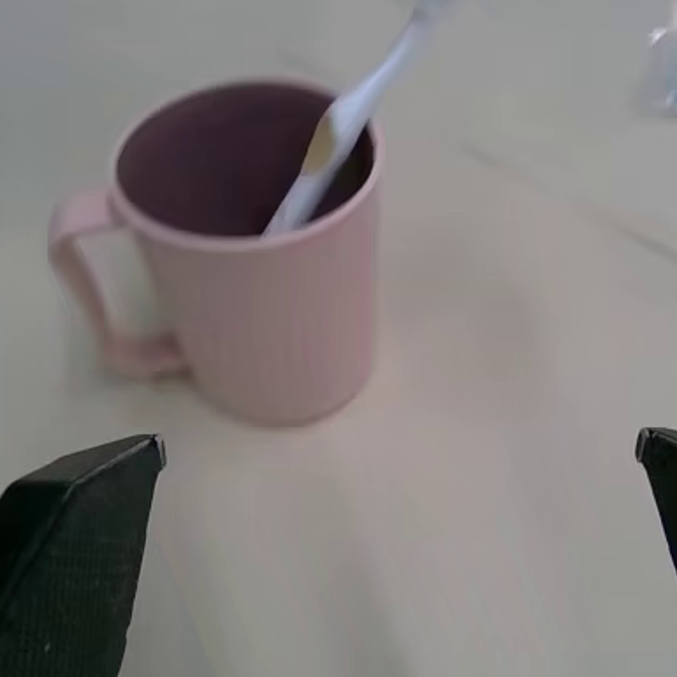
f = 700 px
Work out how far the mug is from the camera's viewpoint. 21.2 centimetres
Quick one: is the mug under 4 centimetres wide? no
